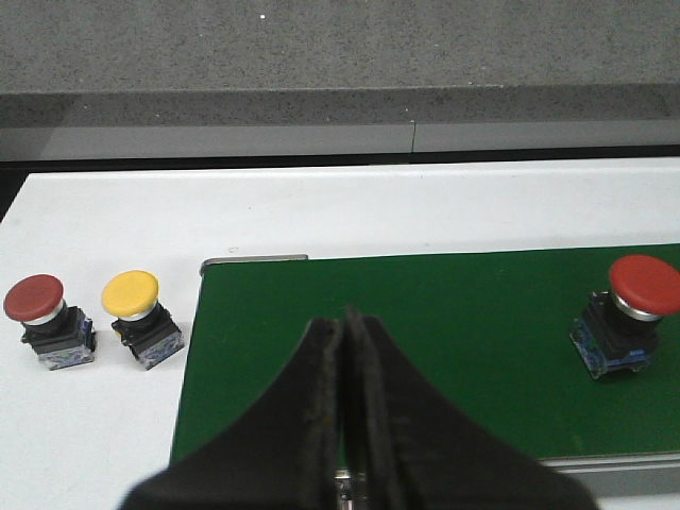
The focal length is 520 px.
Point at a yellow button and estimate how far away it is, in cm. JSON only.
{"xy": [131, 292], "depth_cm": 35.9}
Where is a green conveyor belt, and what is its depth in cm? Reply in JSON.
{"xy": [480, 321], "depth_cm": 34.6}
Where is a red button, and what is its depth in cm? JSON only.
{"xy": [645, 281], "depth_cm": 28.9}
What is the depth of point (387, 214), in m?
0.512
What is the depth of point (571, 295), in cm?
35.8
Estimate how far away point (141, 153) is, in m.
0.557
